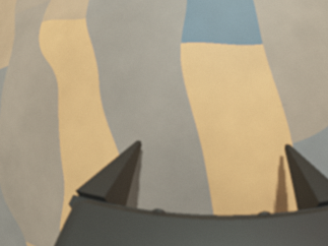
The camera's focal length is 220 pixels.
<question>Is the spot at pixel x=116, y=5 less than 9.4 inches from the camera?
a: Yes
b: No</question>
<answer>a</answer>
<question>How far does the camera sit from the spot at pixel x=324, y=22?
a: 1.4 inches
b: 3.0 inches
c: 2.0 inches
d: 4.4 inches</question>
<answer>d</answer>
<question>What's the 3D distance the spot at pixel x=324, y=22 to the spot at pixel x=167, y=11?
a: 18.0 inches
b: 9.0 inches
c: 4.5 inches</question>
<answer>c</answer>
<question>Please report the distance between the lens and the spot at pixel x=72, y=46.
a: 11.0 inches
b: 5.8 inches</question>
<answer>b</answer>
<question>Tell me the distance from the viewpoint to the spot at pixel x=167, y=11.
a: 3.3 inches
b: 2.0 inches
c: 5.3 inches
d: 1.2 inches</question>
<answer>c</answer>
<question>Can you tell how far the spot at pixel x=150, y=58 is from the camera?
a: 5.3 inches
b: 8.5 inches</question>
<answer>a</answer>
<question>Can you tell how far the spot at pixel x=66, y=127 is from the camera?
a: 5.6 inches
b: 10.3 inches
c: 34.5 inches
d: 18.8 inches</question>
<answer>a</answer>
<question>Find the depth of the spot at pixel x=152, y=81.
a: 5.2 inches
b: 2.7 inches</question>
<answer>a</answer>
